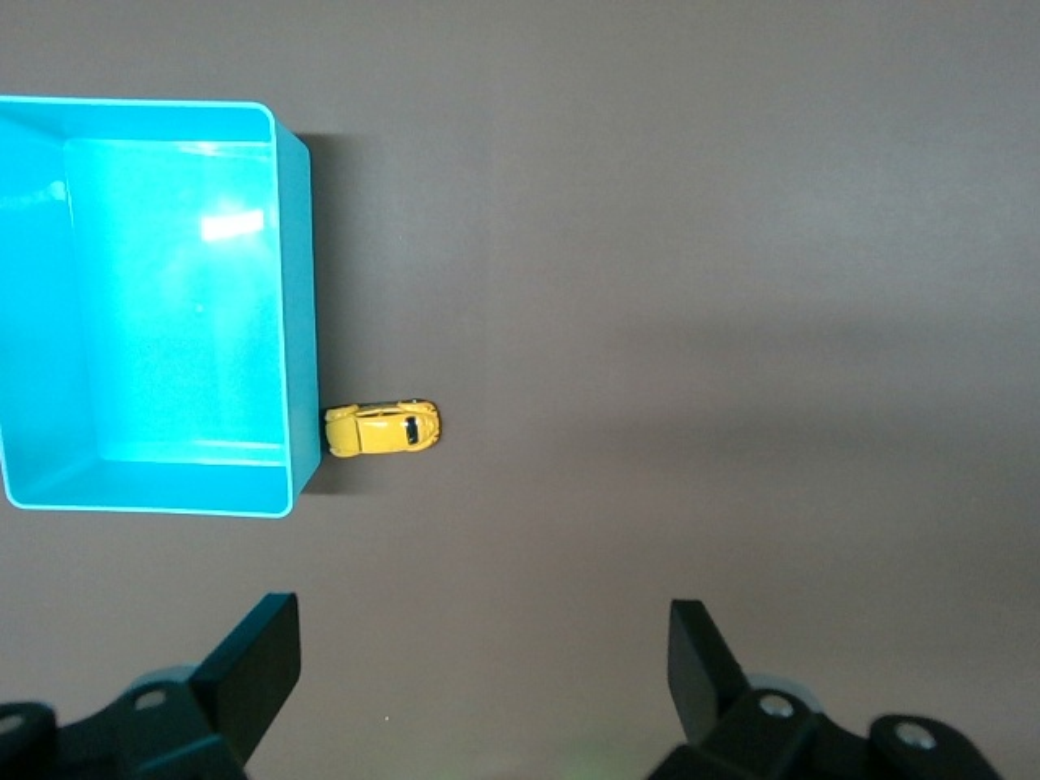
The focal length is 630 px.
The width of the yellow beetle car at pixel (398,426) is 4cm.
